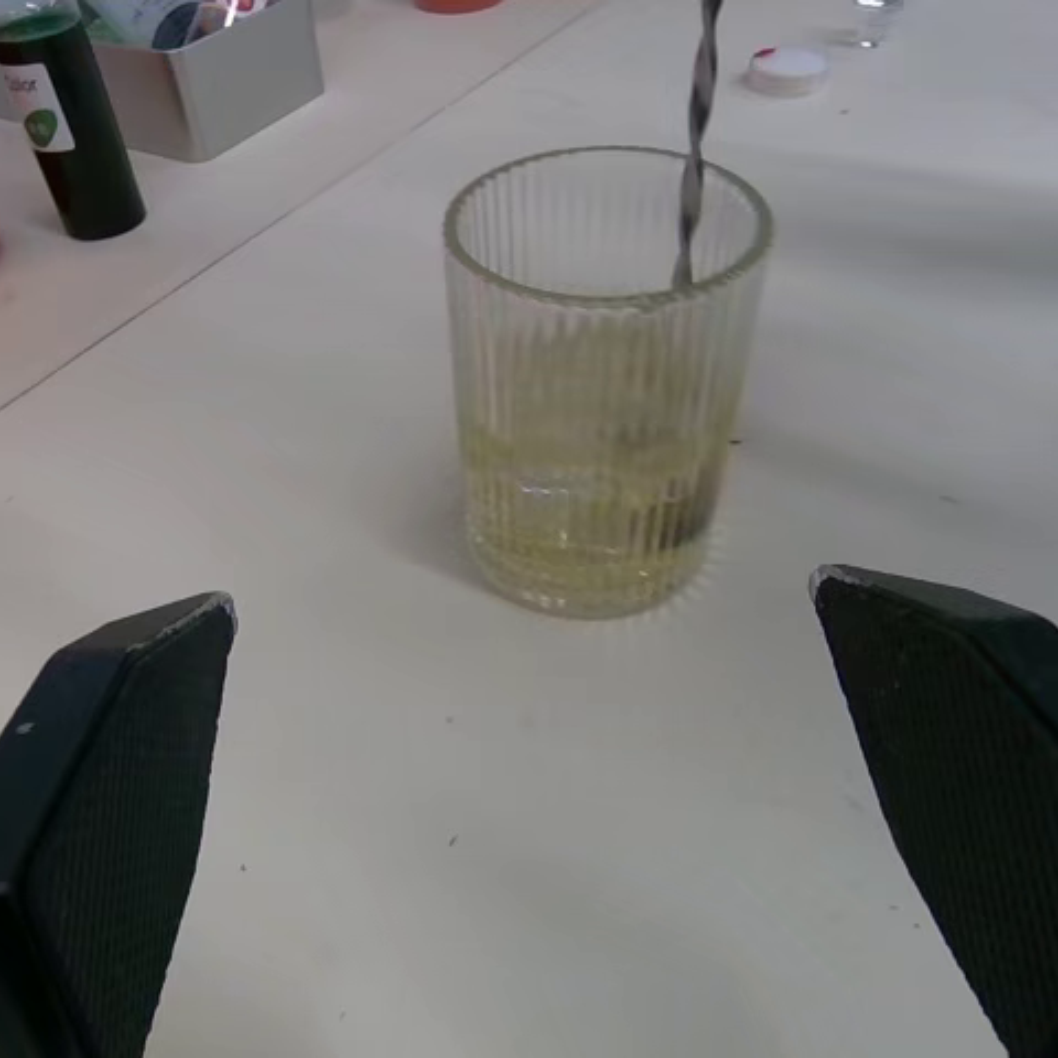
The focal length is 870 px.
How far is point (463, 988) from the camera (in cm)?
16.6
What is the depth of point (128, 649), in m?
0.076
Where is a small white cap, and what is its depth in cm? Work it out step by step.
Position in the image: (781, 71)
Opposite edges: (748, 71), (827, 71)
Size in pixels = 827 − 748 = 79 px
Actual size ≈ 3.9 cm
Depth = focal length × actual size / size in pixels = 870 × 3.9 / 79 = 42.9 cm
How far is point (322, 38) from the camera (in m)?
0.561
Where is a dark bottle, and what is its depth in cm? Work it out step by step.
Position in the image: (40, 45)
Opposite edges: (24, 127), (106, 95)
Size in pixels = √((106 − 24)² + (127 − 95)²) = 88 px
Actual size ≈ 3.6 cm
Depth = focal length × actual size / size in pixels = 870 × 3.6 / 88 = 35.6 cm
